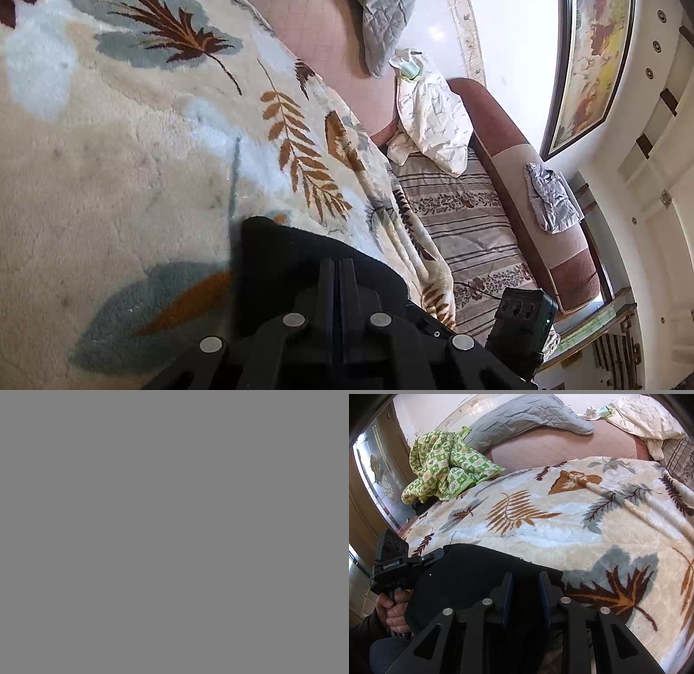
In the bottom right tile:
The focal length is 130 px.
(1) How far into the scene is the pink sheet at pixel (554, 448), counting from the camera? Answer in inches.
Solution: 15.9
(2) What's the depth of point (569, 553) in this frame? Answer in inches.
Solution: 6.1
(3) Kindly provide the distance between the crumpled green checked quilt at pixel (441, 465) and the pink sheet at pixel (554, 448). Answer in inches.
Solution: 18.4
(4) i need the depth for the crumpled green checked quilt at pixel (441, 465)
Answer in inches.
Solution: 16.5
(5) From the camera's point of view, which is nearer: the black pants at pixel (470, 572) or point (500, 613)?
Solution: point (500, 613)
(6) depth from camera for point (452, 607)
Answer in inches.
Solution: 4.6
